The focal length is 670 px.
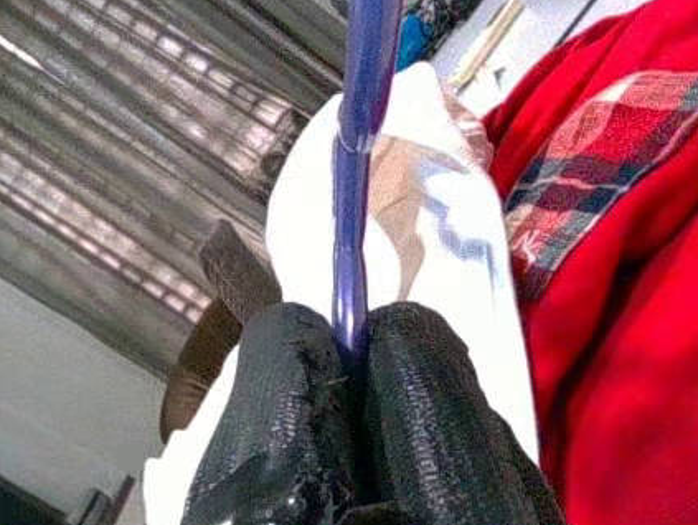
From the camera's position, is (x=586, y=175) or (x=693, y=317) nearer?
(x=693, y=317)

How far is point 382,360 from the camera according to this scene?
0.080 m

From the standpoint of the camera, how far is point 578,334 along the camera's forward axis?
0.651ft

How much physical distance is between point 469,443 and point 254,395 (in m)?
0.022

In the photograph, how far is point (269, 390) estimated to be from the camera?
69 mm

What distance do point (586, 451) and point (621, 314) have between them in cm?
4.4

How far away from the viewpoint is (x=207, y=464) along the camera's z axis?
0.065 metres

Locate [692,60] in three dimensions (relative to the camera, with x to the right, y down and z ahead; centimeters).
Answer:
(11.4, -6.7, 23.3)

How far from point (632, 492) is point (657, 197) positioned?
0.088 meters

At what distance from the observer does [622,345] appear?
19.1 cm

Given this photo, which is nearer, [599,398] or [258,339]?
[258,339]

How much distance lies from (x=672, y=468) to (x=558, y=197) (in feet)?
0.329

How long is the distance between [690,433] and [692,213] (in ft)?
0.240

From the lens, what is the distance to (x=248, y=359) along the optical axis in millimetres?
76

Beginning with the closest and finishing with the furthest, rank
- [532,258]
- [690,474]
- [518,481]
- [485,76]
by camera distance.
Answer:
[518,481] → [690,474] → [532,258] → [485,76]

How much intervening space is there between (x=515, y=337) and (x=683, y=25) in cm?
14.0

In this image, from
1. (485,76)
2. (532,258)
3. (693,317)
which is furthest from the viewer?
(485,76)

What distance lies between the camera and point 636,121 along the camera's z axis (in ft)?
0.759

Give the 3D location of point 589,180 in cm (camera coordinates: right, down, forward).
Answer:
(7.8, -2.6, 22.4)

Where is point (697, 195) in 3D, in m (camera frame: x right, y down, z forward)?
(0.102, -0.019, 0.204)

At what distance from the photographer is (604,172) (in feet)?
0.730

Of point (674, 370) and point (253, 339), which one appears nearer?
point (253, 339)

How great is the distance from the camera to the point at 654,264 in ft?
0.662
